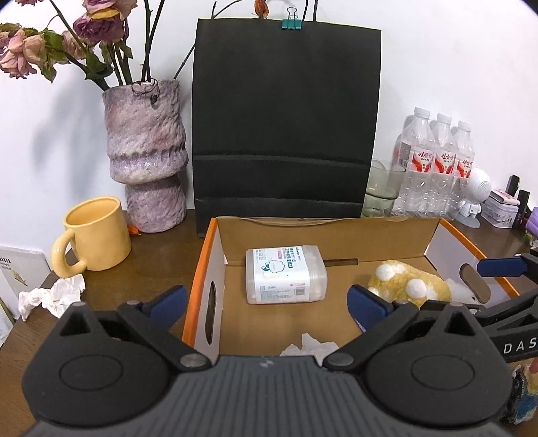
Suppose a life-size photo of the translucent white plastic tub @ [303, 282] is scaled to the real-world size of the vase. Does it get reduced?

No

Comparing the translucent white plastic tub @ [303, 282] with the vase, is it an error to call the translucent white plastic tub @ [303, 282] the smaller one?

No

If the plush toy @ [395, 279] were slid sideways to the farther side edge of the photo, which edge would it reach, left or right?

Left

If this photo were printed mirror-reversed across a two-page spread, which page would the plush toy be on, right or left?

Left

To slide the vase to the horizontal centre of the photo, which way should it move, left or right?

Right

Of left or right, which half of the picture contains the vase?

Left

